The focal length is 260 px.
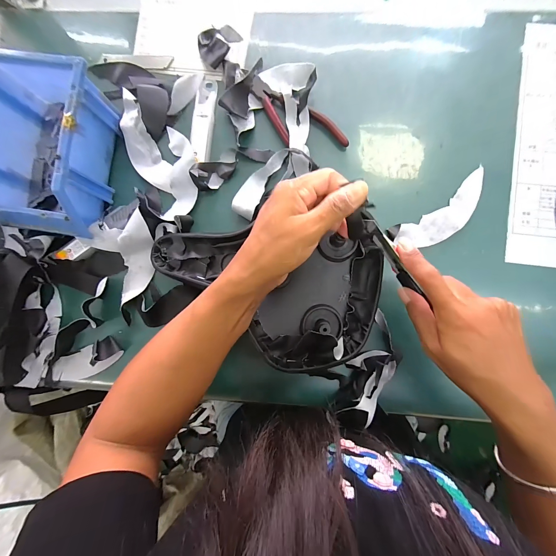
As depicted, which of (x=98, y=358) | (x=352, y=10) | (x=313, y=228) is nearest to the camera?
(x=313, y=228)

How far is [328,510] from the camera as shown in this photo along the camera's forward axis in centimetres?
15.1

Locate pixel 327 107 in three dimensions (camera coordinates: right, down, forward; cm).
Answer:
(6.3, -21.7, 33.2)

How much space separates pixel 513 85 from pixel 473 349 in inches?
13.62

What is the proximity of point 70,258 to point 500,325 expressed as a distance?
455mm

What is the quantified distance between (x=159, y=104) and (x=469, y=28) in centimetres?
39.9

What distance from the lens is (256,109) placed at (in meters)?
0.33

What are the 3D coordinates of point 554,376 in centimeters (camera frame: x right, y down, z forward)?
(32.6, 11.7, 30.8)

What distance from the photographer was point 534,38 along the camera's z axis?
31.8 centimetres

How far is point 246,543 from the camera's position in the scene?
0.436 feet

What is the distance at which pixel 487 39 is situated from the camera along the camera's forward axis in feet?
1.06

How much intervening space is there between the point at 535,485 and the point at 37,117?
65.2 cm

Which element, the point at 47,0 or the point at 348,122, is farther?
the point at 47,0

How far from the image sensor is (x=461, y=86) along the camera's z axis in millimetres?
325

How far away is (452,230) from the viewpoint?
1.018 feet

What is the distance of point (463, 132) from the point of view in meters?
0.32

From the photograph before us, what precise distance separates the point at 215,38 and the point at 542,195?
44.4cm

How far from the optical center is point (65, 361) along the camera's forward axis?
328 mm

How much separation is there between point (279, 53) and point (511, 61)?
0.937 ft

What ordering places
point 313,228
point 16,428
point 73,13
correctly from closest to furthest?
1. point 313,228
2. point 73,13
3. point 16,428

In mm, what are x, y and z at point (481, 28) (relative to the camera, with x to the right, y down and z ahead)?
(253, -309, 324)

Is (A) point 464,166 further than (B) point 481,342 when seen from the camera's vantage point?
Yes

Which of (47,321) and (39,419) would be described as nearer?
(47,321)
